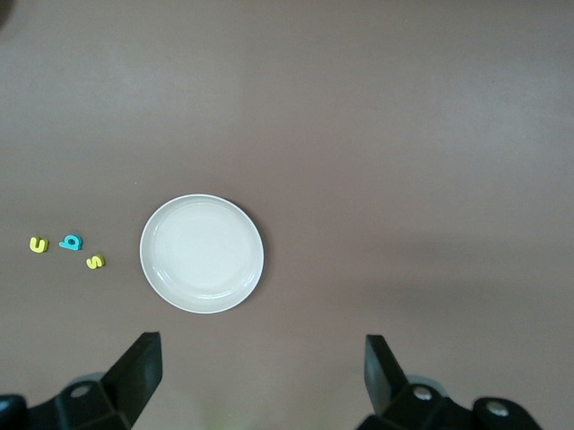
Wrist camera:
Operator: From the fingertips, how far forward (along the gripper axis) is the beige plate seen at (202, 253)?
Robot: 41.1 centimeters.
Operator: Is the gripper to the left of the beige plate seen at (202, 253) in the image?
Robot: no
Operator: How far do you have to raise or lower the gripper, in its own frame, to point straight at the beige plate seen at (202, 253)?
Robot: 4.9 centimeters down.
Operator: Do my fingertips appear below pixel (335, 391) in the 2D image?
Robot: No.
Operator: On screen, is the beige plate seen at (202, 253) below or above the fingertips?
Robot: Above.
